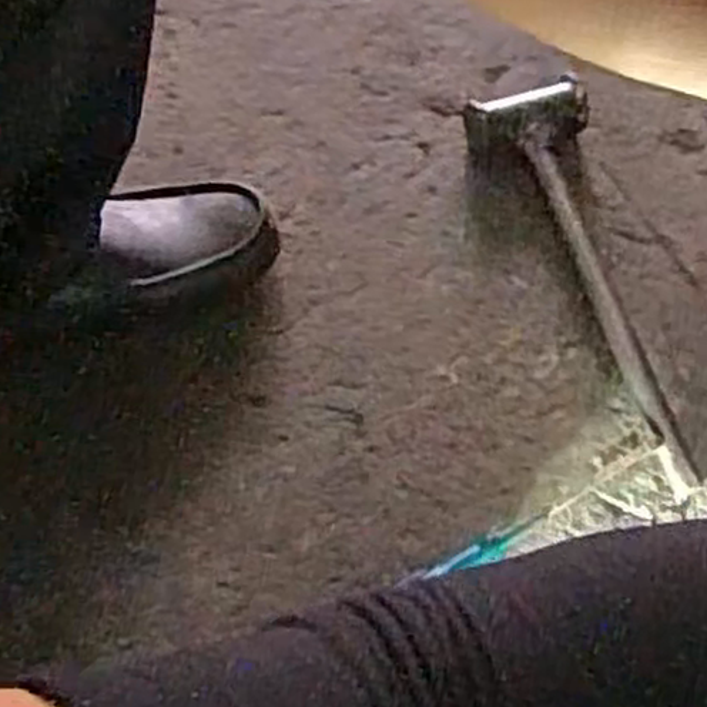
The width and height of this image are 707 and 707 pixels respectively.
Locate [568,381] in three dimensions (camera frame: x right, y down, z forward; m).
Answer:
(0.163, 0.021, 0.795)

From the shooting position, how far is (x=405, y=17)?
95.9 centimetres

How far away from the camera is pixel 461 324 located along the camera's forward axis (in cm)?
81.2

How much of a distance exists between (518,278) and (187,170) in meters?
0.29

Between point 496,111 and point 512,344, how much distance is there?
0.663 ft

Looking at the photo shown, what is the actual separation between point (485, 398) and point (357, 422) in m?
0.10

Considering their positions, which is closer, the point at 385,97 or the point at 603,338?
the point at 603,338

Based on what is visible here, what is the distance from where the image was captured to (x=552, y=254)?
828 millimetres

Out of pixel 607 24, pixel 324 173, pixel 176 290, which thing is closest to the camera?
pixel 607 24

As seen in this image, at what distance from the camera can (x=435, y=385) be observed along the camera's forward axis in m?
0.79

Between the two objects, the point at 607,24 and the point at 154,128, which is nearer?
the point at 607,24

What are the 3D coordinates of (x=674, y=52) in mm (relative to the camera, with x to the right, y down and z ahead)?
(92, -87, 300)

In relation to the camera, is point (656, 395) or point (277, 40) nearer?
point (656, 395)

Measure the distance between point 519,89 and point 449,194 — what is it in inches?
4.92

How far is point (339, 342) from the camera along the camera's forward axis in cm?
81.1

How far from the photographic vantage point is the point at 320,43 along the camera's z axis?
37.30 inches

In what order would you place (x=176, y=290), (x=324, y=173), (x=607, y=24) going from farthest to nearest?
(x=324, y=173) → (x=176, y=290) → (x=607, y=24)

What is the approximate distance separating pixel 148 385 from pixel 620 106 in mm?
457

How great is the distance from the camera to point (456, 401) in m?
0.79

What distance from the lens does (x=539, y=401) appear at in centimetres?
78.9

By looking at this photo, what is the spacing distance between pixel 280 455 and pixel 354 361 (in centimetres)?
9.3

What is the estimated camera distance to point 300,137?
899 mm

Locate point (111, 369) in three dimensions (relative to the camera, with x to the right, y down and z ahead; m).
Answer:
(-0.174, 0.011, 0.768)
